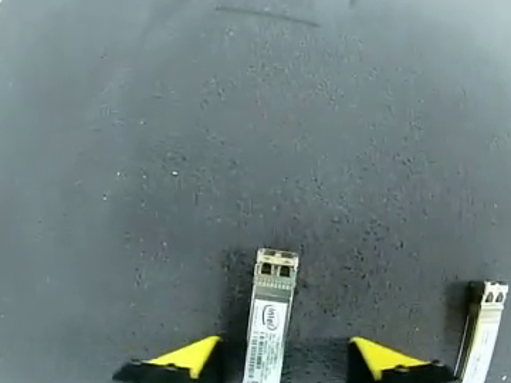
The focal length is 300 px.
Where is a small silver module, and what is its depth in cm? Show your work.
Pixel: (264, 342)
Endpoints: (248, 322), (287, 328)
Size in the image = √((287 − 248)² + (328 − 322)²) = 39 px
True size ≈ 1.3 cm
Depth = focal length × true size / size in the image = 300 × 1.3 / 39 = 10.0 cm
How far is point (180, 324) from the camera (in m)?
0.106
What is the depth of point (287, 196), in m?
0.112
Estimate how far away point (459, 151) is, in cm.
11.6
